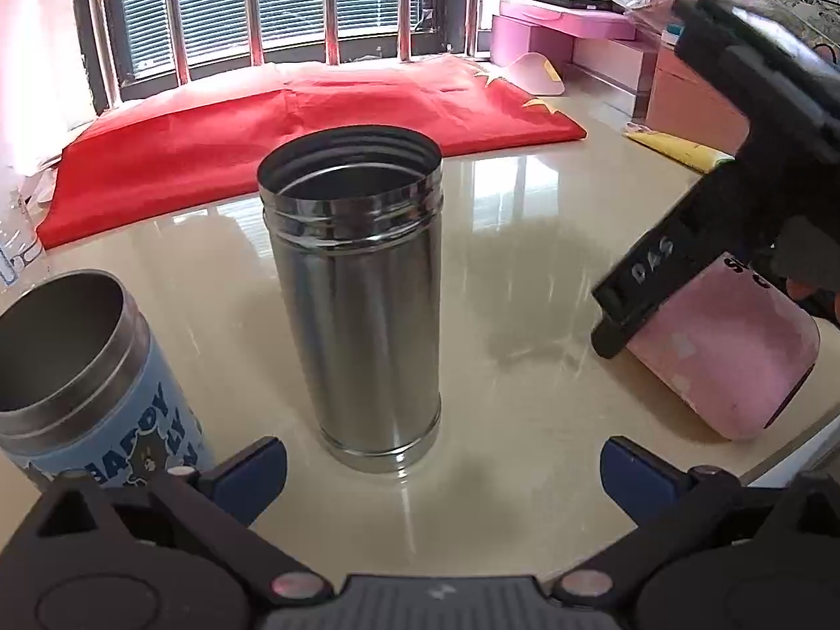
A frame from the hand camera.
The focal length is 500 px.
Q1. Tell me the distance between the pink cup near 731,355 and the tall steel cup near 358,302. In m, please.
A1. 0.175 m

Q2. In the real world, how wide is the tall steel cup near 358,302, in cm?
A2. 5.8 cm

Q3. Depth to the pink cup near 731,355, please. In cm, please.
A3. 20.9 cm

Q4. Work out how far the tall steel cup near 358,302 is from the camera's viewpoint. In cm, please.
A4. 16.4 cm

